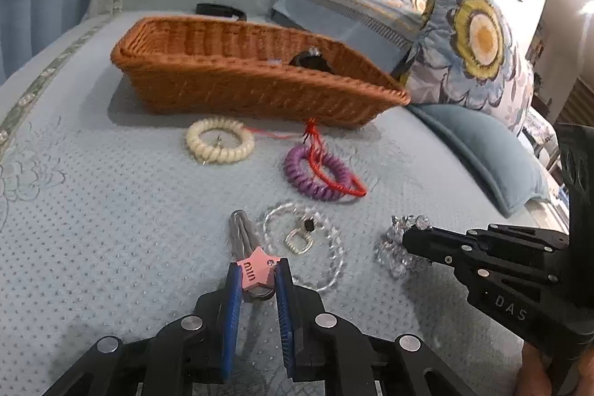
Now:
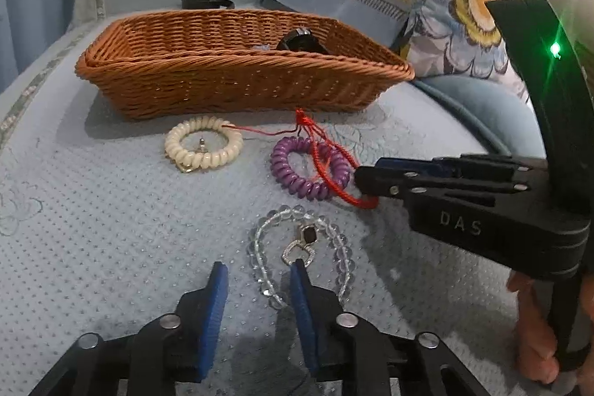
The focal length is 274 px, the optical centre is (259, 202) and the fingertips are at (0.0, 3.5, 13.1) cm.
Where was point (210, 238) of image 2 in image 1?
[224, 218]
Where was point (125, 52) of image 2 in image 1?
[150, 48]
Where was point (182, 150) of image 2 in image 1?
[201, 144]
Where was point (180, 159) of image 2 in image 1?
[200, 151]
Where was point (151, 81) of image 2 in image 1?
[180, 79]
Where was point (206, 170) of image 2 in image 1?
[222, 163]
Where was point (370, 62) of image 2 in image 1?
[371, 85]
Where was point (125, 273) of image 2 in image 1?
[146, 241]
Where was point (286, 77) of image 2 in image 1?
[297, 91]
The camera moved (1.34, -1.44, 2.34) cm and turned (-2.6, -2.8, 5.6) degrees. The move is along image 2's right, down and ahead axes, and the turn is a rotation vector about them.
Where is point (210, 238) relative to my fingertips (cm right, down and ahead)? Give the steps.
Match in image 1: (224, 218)
Lens distortion: small
With the camera's turn undone = (224, 218) rotated by (2.6, 2.8, -5.6) degrees = (239, 208)
Parallax in y = 208 - 238 = -30 px
Pixels from centre = 208 - 202 = 6 px
Depth = (focal length * move down - pixels from centre * move ahead) / parallax = (274 * (-1.44) - 6 * 2.34) / (-30) = (-394.56 - 14.04) / (-30) = -408.6 / (-30) = 13.6 cm
Right of the camera = (x - centre x) * depth / focal length = (210 - 259) * 13.6 / 274 = -2.4 cm
Down from the camera = (y - centre y) * depth / focal length = (238 - 202) * 13.6 / 274 = 1.8 cm
Offset = (right, down, depth) - fingertips = (-2.4, 1.8, 13.6) - (0.0, 3.5, 13.1) = (-2.4, -1.7, 0.5) cm
Between the fingers? maybe
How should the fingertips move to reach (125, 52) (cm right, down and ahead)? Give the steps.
Match in image 1: (150, 48)
Lens distortion: too large to triangulate
Estimated depth ≈ 23.6 cm
Right of the camera ≈ -14.4 cm
Down from the camera ≈ -16.1 cm
Offset = (right, down, depth) - fingertips = (-14.4, -16.1, 23.6) - (0.0, 3.5, 13.1) = (-14.4, -19.6, 10.5) cm
Between the fingers? no
